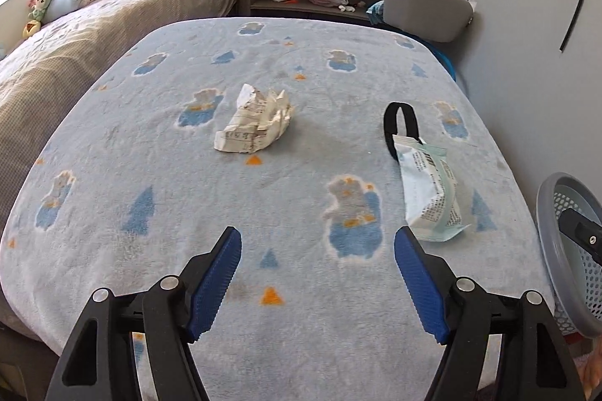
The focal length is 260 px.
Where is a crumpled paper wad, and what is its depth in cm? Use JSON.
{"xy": [256, 125], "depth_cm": 24.4}
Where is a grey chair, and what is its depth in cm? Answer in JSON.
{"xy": [427, 10], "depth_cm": 72.8}
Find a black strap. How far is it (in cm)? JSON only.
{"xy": [398, 125], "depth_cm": 29.0}
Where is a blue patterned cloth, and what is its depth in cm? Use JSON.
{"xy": [191, 221], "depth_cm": 19.8}
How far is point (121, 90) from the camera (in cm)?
30.9
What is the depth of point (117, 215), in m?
0.186
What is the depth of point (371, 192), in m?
0.239
